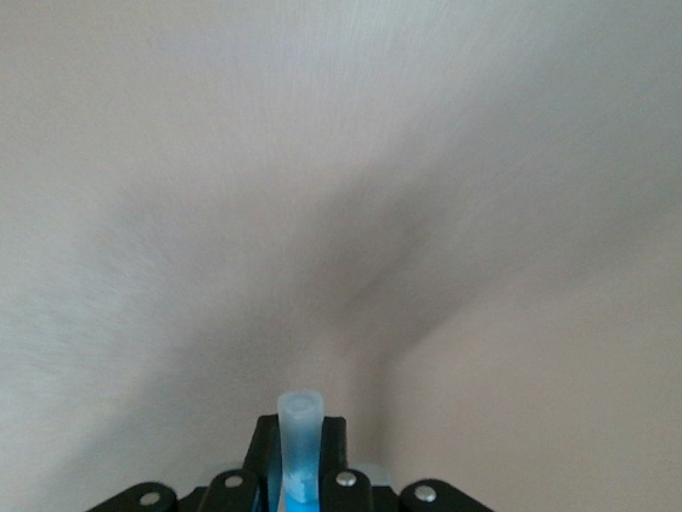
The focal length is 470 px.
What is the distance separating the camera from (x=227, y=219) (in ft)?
0.63

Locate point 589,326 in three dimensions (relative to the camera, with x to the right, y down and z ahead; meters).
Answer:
(0.111, 0.032, 0.211)

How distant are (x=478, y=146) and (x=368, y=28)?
2.42 inches

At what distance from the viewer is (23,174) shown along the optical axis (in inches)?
7.28

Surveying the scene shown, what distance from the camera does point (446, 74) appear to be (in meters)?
0.18

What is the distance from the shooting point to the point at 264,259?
0.648 feet

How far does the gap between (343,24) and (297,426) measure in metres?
0.14

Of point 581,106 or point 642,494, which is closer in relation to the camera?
point 581,106

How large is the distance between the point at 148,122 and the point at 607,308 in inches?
8.21

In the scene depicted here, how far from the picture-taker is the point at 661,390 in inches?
8.71

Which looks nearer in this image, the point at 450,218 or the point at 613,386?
the point at 450,218

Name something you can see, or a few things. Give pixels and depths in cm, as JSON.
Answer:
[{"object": "blue marker", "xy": [302, 465], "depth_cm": 14.8}]

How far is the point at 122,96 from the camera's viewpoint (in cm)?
17.9

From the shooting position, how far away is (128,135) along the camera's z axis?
0.18m

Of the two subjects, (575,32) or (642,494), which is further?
(642,494)

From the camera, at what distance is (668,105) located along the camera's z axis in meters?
0.19

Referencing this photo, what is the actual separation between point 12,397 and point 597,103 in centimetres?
28.1

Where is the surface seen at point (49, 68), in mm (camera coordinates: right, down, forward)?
(-110, -70, 175)
